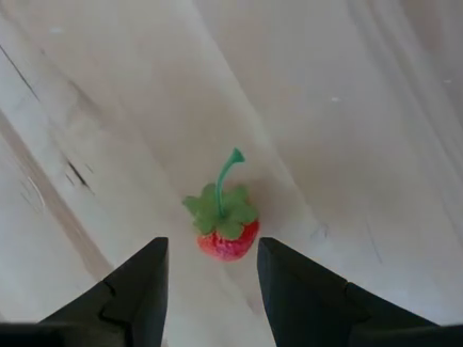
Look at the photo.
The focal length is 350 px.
Would the small red strawberry seen at [225, 226] remain out ahead of the end effector after it moves 1.2cm forward? True or false?
Answer:
True.
teleop check: sideways distance from claw to the small red strawberry seen at [225, 226]?
Answer:
Right by 0.4cm.
